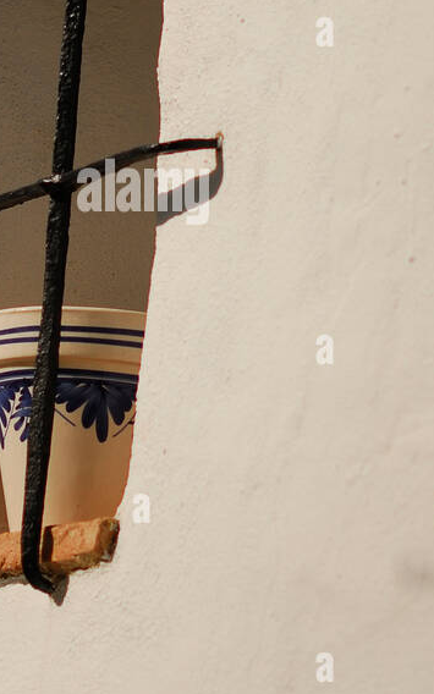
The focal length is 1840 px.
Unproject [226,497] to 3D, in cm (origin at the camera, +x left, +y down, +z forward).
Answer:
(-1, 16, 202)

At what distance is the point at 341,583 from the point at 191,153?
548mm

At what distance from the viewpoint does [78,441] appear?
2282mm

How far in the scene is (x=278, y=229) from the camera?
202 cm

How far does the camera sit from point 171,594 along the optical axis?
205cm

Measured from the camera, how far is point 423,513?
6.03ft

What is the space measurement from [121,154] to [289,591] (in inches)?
21.7

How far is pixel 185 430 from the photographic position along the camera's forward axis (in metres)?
2.08

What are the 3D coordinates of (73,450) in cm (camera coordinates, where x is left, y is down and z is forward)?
(18, 13, 228)

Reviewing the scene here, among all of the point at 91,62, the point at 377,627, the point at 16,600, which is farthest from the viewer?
the point at 91,62

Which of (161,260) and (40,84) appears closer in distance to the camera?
(161,260)

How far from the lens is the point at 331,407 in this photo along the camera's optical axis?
1.94 meters

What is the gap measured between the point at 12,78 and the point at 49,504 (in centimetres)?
63

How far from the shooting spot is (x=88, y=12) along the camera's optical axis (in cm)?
265

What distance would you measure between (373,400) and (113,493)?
0.53 metres

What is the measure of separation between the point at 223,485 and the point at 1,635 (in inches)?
15.0

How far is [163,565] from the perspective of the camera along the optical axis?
81.3 inches

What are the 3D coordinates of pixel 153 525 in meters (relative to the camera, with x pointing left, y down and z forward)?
(0.07, 0.20, 2.09)

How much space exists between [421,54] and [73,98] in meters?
0.49

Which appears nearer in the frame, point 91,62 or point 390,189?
point 390,189

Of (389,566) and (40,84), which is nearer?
(389,566)

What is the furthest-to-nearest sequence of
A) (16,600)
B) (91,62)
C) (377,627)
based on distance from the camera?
(91,62)
(16,600)
(377,627)

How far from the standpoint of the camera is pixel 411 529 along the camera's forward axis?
1.85m
